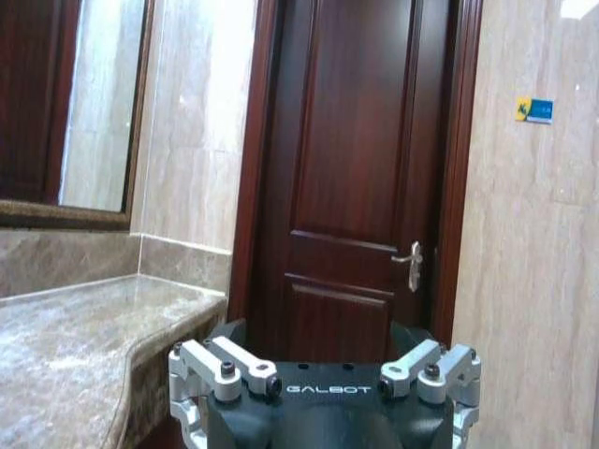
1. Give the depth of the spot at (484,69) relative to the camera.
Maybe 109.6 centimetres.
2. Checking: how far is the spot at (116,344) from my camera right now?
Estimated at 57.2 centimetres.
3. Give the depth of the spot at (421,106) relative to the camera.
Roughly 119.6 centimetres from the viewpoint.
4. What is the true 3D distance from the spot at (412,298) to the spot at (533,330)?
I'd say 40.4 centimetres.
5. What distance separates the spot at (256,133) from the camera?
The camera is 112.4 centimetres from the spot at (256,133).
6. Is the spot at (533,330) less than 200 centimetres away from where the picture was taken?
yes
